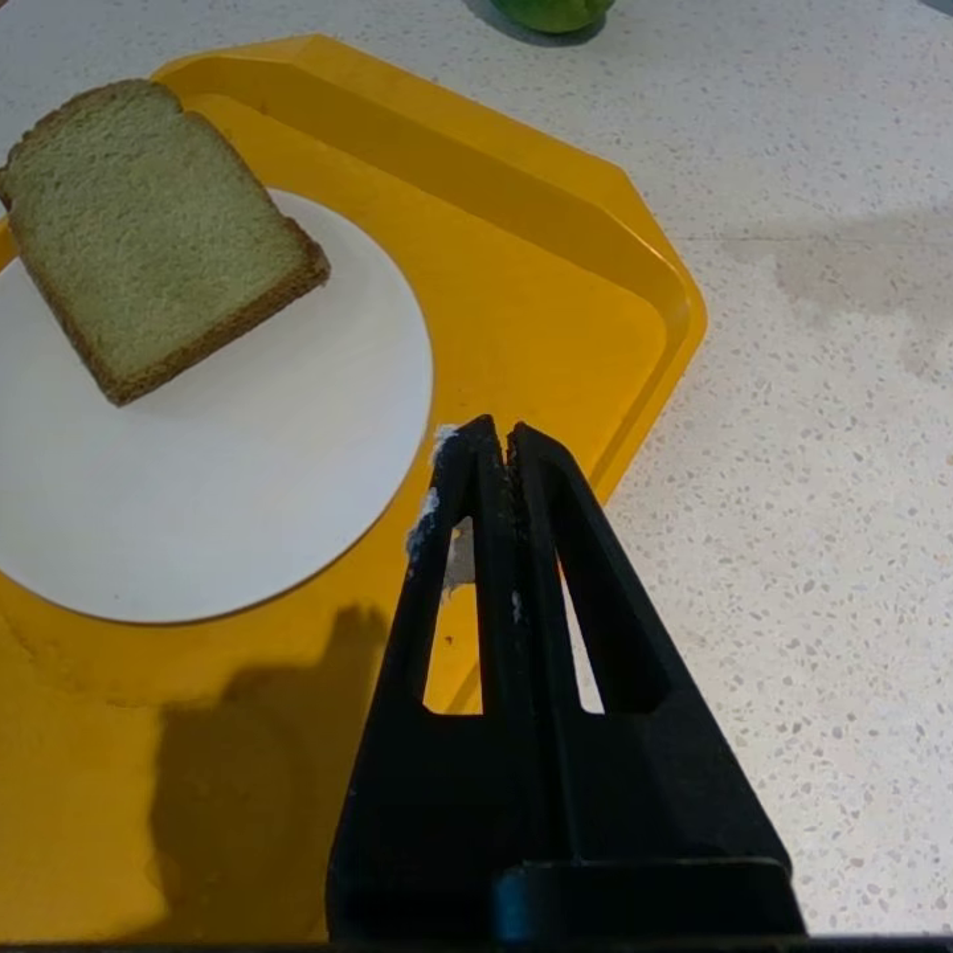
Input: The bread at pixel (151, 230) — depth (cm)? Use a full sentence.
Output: The bread at pixel (151, 230) appears at a camera distance of 35.8 cm.
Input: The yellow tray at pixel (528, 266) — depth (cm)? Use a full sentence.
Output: The yellow tray at pixel (528, 266) appears at a camera distance of 39.3 cm.
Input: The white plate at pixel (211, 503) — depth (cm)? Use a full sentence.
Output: The white plate at pixel (211, 503) appears at a camera distance of 34.1 cm.
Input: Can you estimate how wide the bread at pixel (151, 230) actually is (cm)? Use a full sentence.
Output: The estimated width of the bread at pixel (151, 230) is 10.1 cm.
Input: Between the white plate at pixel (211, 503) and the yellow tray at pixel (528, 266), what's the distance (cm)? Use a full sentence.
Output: As the crow flies, the white plate at pixel (211, 503) to the yellow tray at pixel (528, 266) is 17.7 cm.
